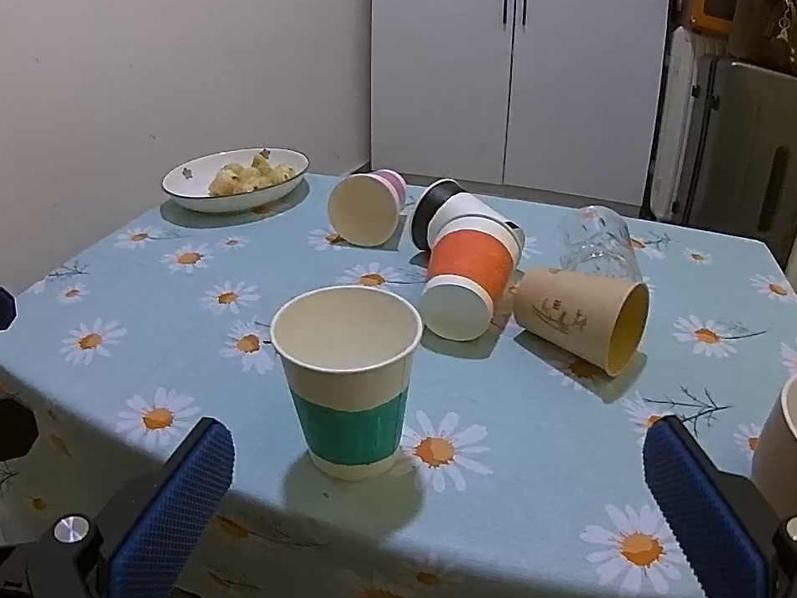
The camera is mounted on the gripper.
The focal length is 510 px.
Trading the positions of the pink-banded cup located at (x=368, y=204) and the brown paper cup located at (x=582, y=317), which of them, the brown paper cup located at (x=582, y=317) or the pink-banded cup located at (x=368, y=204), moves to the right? the pink-banded cup
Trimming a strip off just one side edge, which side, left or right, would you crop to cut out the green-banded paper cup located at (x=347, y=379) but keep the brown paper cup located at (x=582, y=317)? left
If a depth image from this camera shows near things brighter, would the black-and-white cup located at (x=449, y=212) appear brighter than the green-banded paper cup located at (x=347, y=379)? no
